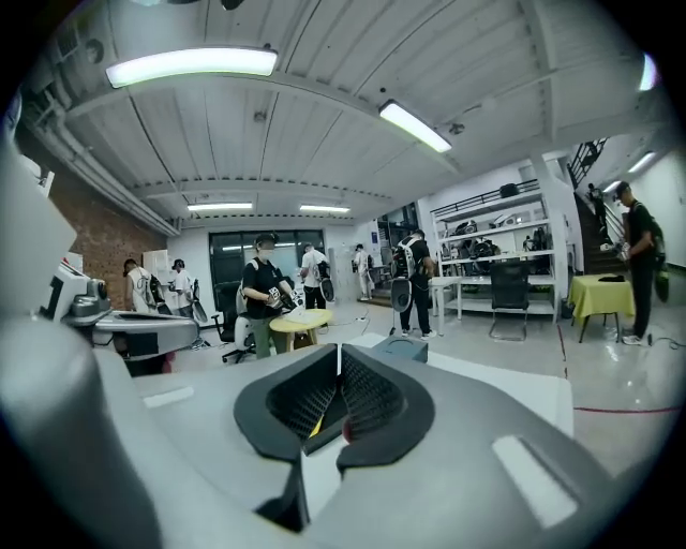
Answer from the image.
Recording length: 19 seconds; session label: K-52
Input: I need the actual distance from the box seen at <401, 349> to pixel <315, 235>, not the on-screen one. Use meters. Number only.
Output: 5.34
Input: How far off is the box seen at <401, 349> from whoever took this picture? Use meters. Number only.
Output: 0.47
Input: If you stretched a string from pixel <210, 271> straight to pixel <284, 253>, how long would it be? Use meters. Number only.
Output: 2.26
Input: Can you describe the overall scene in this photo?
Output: A wide, round fisheye view shows a bright indoor workspace with a pale ceiling and a shiny floor. Several people are standing around the room, some wearing backpack-like gear, among small tables, chairs and a white shelf unit. A grey device with dark, textured jaws fills the foreground.
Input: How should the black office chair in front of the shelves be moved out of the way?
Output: Hold its backrest and slide it gently
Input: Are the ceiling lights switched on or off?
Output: The ceiling lights are switched on.
Input: how far is pixel <215, 305> from pixel <384, 123> in real life
Use meters. Number only.
Output: 5.35
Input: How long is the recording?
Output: The recording is 19 seconds long.
